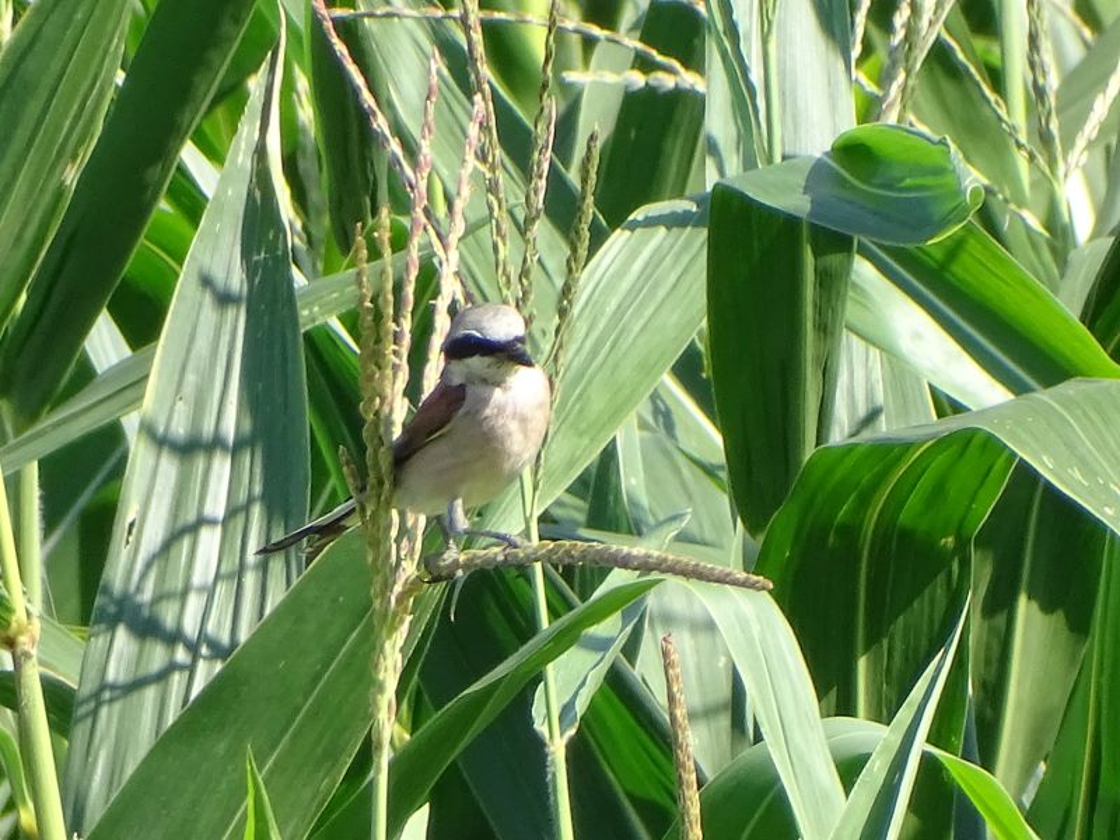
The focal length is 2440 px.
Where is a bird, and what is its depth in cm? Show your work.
Pixel: (461, 430)
Opposite edges: (318, 550), (525, 338)
Apparent size = √((525 − 318)² + (550 − 338)²) = 296 px
Physical size ≈ 11.8 cm
Depth = focal length × physical size / apparent size = 2440 × 11.8 / 296 = 97.3 cm
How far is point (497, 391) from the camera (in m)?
1.011
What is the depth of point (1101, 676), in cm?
84.4
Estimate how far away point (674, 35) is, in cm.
108.4
